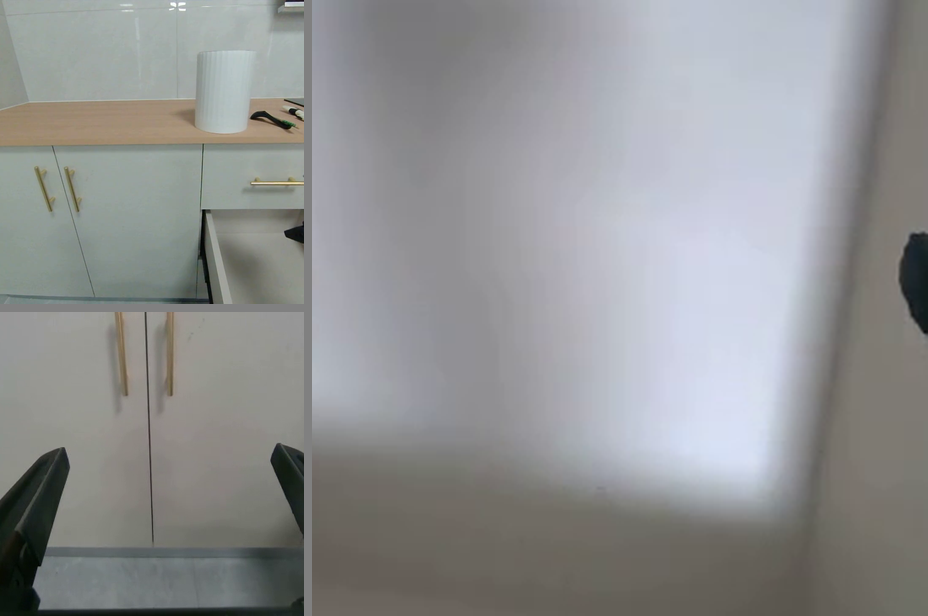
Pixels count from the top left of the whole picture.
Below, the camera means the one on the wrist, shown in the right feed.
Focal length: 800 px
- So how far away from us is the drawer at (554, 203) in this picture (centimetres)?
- Approximately 39.2 centimetres
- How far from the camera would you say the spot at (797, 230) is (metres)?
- Approximately 0.407 metres
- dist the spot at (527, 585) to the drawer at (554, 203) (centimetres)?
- Approximately 18.6 centimetres
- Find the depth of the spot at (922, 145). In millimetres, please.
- Approximately 348 millimetres
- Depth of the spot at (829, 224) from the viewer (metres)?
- Approximately 0.404 metres
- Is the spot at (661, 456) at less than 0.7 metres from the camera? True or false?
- True
